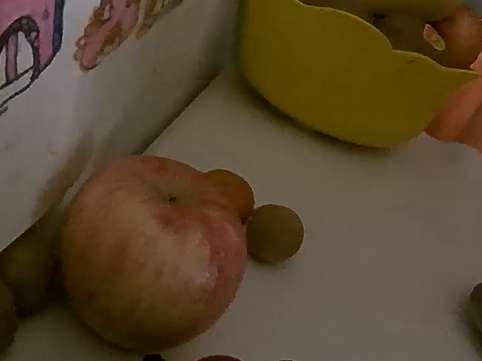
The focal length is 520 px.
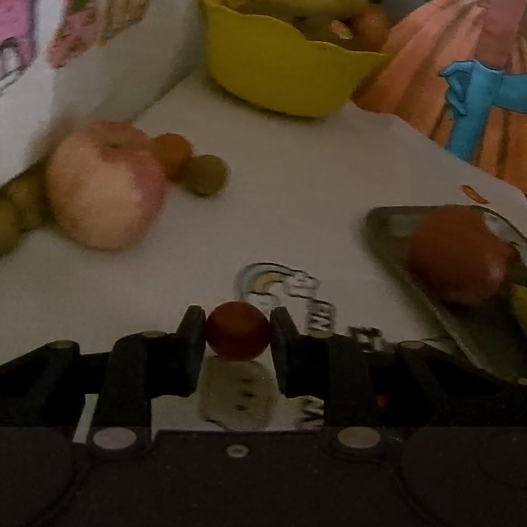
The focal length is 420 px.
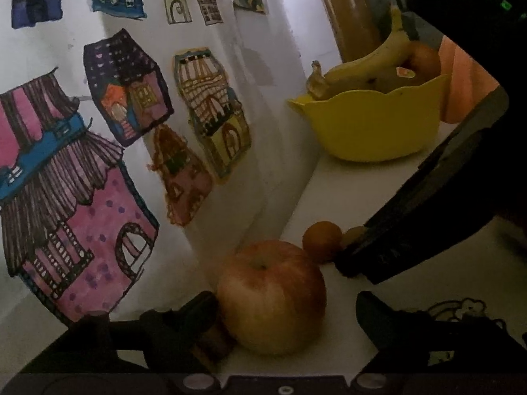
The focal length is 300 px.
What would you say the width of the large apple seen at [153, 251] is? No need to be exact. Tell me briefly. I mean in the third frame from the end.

Looks like 6 cm.

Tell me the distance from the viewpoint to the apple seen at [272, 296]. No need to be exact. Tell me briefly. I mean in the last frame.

The camera is 14 cm from the apple seen at [272, 296].

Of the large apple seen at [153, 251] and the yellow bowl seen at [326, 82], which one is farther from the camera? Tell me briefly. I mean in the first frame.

The yellow bowl is the farther one.

